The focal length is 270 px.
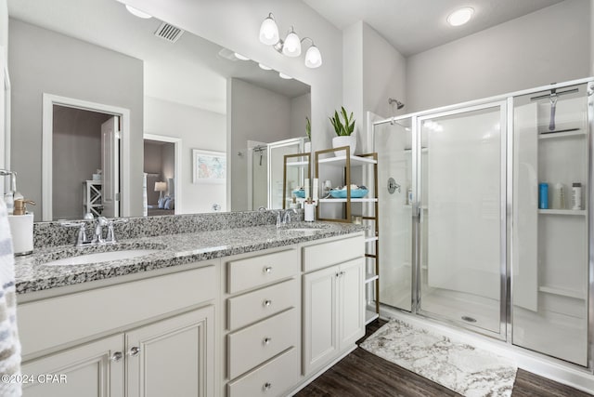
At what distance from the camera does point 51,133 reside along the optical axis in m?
1.14

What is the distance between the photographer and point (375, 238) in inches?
87.1

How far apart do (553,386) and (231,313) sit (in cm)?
185

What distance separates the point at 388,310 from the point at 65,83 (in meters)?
2.60

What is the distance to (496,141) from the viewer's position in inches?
78.1

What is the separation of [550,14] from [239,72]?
259 cm

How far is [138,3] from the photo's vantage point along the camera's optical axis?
1.34 meters

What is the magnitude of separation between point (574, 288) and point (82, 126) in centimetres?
287

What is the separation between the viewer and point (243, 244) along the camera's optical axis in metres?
1.15

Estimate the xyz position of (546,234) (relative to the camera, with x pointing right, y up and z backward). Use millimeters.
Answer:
(1654, -240, -1821)

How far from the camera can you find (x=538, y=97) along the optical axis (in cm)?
177

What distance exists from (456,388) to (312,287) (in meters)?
0.97

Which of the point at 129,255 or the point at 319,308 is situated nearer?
the point at 129,255

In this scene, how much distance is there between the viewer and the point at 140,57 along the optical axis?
4.48 ft

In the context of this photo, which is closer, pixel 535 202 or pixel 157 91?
pixel 157 91

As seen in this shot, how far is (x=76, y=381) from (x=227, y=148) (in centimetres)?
129

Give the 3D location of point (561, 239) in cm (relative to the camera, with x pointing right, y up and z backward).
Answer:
(170, -26, -177)

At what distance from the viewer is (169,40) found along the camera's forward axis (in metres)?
1.47

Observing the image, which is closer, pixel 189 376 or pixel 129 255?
pixel 189 376

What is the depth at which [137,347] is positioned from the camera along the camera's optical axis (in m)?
0.85

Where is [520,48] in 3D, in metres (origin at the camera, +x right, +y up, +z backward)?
(1.96, 1.31, -2.41)

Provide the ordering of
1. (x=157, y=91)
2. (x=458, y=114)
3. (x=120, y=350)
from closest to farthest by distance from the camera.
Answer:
(x=120, y=350) < (x=157, y=91) < (x=458, y=114)

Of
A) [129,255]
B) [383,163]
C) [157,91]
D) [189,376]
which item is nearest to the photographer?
[189,376]
